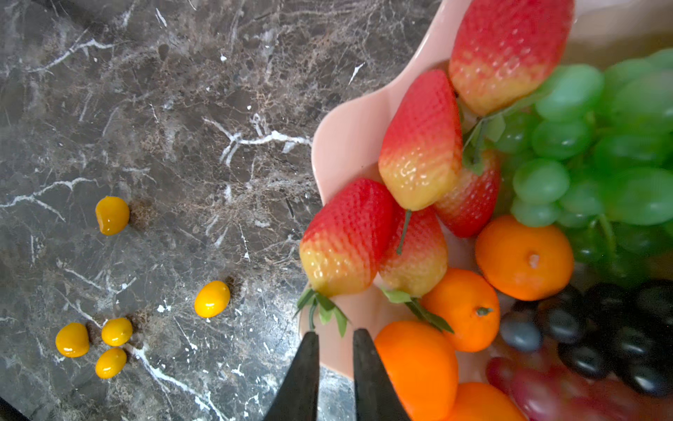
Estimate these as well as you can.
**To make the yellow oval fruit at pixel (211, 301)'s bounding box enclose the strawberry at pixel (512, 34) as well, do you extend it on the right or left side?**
right

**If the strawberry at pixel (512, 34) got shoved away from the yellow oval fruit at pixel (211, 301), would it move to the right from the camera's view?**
yes

